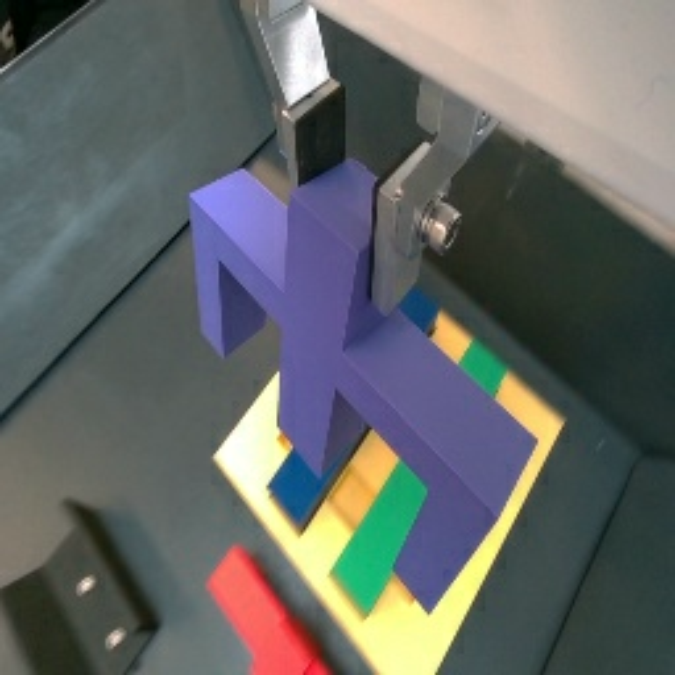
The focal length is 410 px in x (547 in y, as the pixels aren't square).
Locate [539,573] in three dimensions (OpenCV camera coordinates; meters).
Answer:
(0.197, 0.167, 0.384)

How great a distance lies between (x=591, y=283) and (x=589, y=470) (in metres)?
0.143

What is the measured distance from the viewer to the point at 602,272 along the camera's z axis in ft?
1.213

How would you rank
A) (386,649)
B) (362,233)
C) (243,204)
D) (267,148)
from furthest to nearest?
(267,148)
(386,649)
(243,204)
(362,233)

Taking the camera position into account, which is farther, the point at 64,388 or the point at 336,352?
the point at 64,388

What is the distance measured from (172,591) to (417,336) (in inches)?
14.01

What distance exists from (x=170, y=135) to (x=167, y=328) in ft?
0.617

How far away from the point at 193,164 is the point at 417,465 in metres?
0.495

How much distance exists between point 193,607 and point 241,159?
41.8 centimetres

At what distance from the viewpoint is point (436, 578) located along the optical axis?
0.153 meters

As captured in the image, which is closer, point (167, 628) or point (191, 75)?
point (167, 628)

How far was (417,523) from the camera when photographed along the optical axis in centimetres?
15.0

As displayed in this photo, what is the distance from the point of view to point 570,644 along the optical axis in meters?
0.349

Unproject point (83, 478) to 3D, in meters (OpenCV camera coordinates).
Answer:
(-0.266, 0.115, 0.439)

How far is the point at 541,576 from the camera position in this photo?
0.383m

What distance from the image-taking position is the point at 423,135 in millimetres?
440

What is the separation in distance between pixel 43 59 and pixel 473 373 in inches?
20.70

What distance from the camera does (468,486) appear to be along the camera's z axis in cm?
12.6

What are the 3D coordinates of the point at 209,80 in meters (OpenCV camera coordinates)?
(-0.159, -0.254, 0.540)

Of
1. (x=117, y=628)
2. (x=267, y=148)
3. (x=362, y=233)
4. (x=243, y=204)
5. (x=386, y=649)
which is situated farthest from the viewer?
(x=267, y=148)

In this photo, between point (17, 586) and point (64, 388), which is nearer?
point (17, 586)

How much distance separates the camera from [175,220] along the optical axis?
53.4 centimetres

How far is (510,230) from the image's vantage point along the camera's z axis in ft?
1.367
